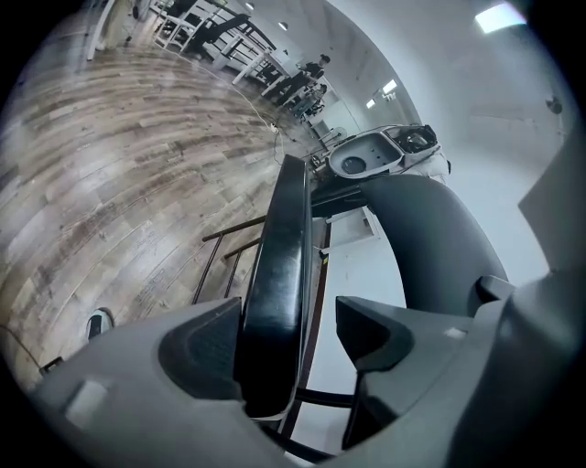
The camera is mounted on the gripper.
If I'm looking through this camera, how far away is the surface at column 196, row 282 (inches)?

23.5

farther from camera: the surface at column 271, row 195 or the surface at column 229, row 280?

surface at column 271, row 195

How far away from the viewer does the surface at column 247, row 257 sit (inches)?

35.5

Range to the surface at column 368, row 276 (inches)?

47.2

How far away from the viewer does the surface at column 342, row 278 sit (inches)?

54.1

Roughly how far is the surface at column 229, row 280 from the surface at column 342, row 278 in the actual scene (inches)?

44.1

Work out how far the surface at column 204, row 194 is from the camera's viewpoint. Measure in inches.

31.4

